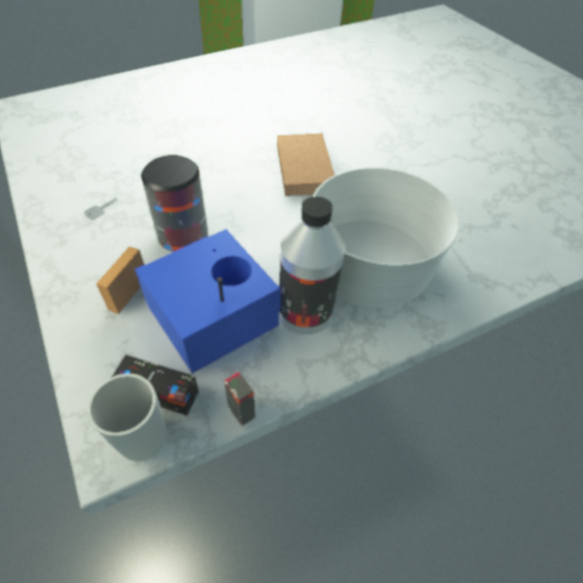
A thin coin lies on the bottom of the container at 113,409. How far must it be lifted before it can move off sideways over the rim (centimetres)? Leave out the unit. 8
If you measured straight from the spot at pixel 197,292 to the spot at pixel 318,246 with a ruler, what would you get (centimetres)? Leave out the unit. 14
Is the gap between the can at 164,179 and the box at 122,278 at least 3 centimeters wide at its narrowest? yep
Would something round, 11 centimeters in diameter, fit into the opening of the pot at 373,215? yep
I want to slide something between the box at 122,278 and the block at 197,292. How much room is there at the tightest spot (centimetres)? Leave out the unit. 3
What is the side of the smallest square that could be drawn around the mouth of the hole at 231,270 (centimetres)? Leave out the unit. 5
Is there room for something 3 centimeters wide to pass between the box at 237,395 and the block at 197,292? yep
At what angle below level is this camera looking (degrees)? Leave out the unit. 50
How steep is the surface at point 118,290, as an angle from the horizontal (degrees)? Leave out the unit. 90
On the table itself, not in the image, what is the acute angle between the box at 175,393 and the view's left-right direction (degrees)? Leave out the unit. 17
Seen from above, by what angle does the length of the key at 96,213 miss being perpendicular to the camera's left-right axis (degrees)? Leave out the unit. 37
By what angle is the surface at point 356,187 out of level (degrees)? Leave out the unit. 86
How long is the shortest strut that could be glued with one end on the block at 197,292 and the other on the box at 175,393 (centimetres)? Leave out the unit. 2
